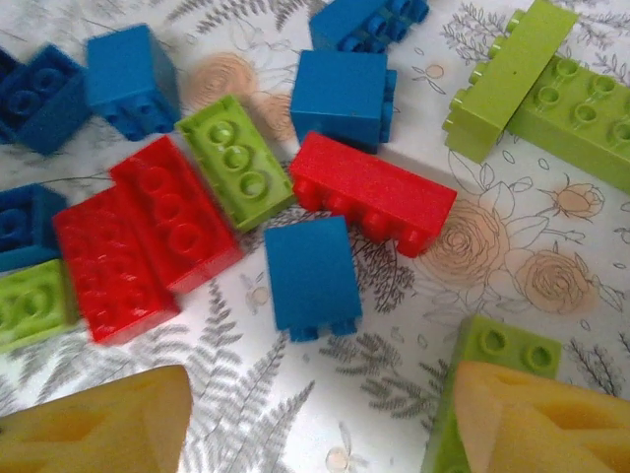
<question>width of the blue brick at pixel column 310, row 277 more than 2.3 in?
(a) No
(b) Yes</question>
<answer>a</answer>
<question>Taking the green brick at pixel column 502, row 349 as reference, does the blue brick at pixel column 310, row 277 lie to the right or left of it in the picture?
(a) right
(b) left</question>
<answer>b</answer>
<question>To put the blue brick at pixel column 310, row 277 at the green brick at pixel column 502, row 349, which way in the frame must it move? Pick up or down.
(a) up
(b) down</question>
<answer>b</answer>
